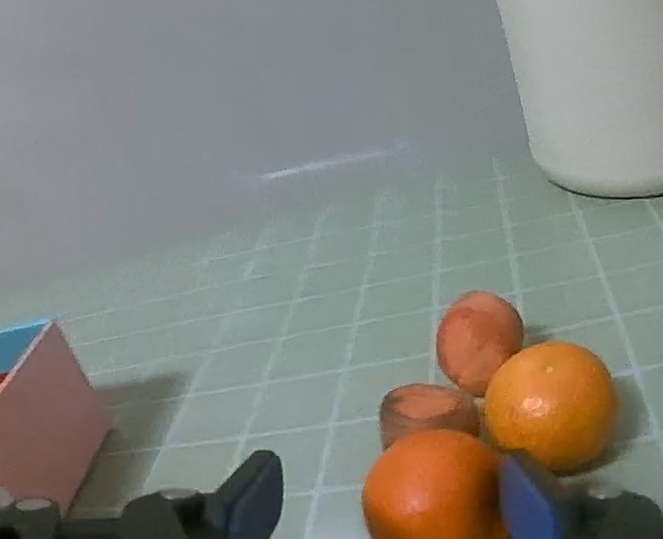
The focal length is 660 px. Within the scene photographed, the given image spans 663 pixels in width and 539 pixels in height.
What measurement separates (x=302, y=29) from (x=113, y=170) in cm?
19.2

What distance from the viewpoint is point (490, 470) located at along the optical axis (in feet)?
0.499

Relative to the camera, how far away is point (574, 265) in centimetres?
28.1

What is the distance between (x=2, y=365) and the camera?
277 millimetres

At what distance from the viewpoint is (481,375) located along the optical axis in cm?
21.6

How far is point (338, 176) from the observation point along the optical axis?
477mm

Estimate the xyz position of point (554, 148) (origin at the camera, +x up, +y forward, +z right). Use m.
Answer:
(0.065, 0.332, 0.116)

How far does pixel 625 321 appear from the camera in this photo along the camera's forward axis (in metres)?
0.233

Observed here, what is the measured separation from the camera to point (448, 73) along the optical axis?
42.8 centimetres

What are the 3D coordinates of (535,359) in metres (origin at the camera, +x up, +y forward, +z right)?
(-0.025, 0.179, 0.057)

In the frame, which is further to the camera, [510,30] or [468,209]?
[468,209]

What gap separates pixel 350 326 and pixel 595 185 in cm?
14.7

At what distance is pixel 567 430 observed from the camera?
166 millimetres

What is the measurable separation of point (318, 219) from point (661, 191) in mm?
209

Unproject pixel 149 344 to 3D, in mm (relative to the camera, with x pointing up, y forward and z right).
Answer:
(-39, 346, -98)

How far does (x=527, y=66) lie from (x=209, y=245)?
0.781 feet

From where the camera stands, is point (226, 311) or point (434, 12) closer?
point (226, 311)

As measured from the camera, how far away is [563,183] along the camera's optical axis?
0.342 m

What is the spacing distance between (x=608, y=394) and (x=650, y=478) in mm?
29

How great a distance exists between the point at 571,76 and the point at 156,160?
32.4 centimetres

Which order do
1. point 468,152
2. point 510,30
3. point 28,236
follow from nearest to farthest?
point 510,30, point 468,152, point 28,236

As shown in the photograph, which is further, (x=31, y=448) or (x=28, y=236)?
(x=28, y=236)

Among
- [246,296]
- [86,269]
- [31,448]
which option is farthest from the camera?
[86,269]
